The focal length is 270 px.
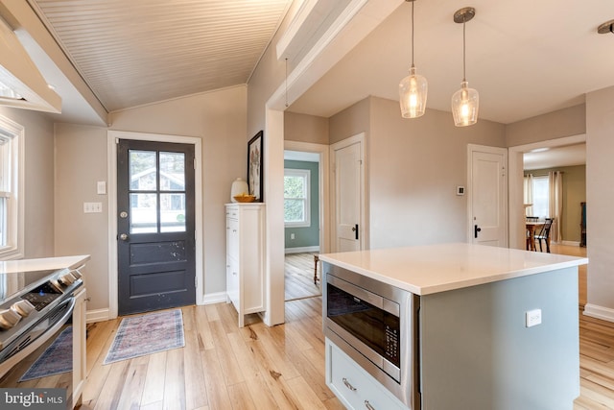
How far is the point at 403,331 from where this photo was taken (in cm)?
110

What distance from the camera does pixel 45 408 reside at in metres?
1.11

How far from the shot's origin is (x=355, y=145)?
347 cm

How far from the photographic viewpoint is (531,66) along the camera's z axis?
263 centimetres

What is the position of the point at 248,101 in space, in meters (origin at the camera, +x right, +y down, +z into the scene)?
(-0.73, -1.30, 3.41)

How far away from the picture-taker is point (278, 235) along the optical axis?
2793mm

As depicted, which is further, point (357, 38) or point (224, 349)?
point (224, 349)

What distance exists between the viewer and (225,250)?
11.1ft

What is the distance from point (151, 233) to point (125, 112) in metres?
1.36

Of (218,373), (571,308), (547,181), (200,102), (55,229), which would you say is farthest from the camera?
(547,181)

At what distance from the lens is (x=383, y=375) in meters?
1.21

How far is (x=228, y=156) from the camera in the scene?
343 centimetres

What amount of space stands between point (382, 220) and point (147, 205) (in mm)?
2714

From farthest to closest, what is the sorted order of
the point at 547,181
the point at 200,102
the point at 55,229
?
the point at 547,181
the point at 200,102
the point at 55,229

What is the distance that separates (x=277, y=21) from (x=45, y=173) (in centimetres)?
253

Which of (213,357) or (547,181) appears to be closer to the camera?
(213,357)

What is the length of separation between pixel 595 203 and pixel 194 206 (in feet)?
14.9

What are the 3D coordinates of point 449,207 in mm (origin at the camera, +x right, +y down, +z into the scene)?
(1967, 40, 3760)

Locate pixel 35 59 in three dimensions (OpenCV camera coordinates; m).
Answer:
(-1.59, -0.85, 1.60)

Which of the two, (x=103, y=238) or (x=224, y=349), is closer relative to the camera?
(x=224, y=349)

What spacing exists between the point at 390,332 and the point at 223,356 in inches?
63.6

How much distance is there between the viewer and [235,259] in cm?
287

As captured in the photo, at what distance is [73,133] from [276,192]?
2173 millimetres
